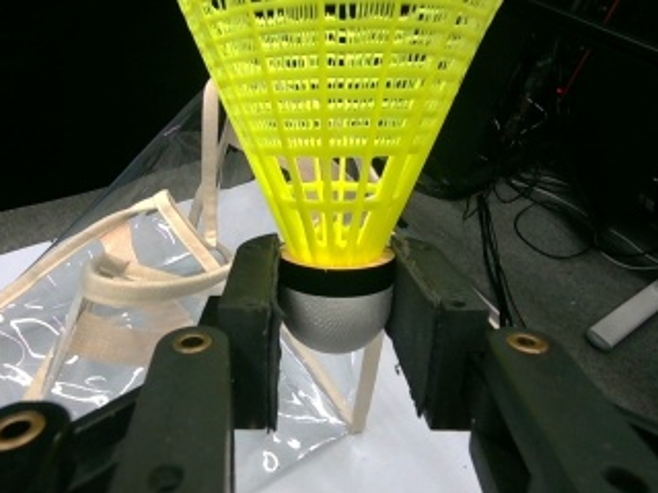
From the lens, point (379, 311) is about 9 cm away.
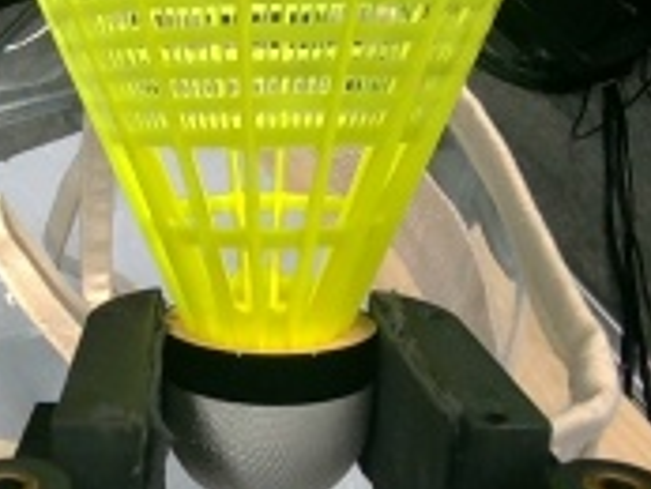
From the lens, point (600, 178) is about 148 cm away.
